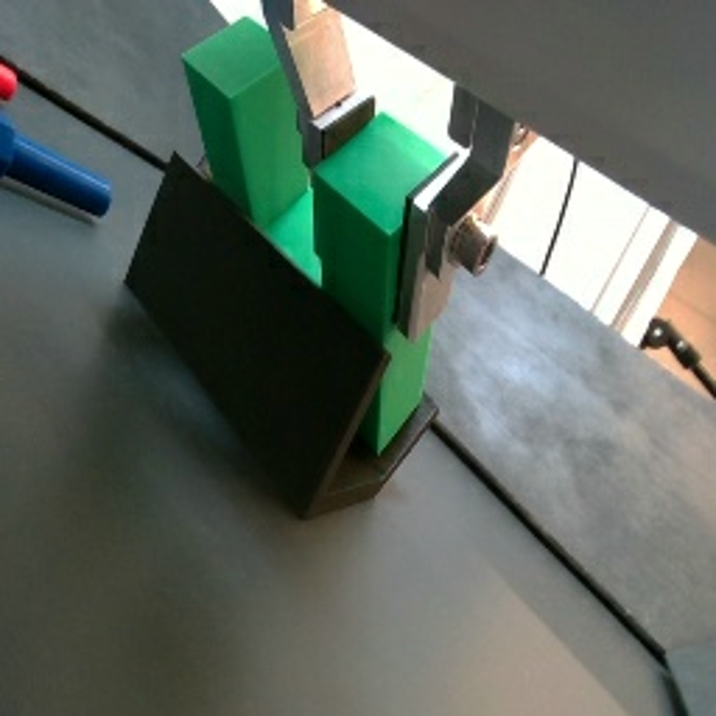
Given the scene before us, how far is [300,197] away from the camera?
0.588 ft

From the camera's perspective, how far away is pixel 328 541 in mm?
143

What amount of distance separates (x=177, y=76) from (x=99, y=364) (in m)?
0.464

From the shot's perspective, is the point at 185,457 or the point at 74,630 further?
the point at 185,457

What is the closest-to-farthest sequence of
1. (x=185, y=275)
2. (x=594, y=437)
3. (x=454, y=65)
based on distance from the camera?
(x=454, y=65), (x=185, y=275), (x=594, y=437)

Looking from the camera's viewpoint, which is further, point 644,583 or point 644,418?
point 644,418

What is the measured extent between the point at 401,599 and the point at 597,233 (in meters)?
0.497

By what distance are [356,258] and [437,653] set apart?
93mm

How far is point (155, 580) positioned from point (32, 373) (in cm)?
5.7

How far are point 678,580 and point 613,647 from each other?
0.101 metres

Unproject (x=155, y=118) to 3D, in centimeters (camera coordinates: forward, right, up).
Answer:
(47.3, -21.2, 19.8)

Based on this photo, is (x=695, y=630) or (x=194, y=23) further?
(x=194, y=23)

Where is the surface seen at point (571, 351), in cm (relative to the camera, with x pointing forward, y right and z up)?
(40.5, 20.7, 0.7)

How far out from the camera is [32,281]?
0.146 m

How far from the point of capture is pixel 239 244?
0.162 m

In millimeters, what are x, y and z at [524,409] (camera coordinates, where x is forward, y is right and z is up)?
(370, 148, -31)

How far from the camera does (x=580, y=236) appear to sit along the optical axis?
1.729ft

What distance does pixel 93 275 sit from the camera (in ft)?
0.587

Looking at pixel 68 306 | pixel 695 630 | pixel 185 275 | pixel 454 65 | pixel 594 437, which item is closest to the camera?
pixel 454 65

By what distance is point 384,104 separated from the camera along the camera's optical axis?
0.603 m

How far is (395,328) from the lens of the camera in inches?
5.44

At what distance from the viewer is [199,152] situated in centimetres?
53.4

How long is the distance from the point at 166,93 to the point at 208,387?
427mm
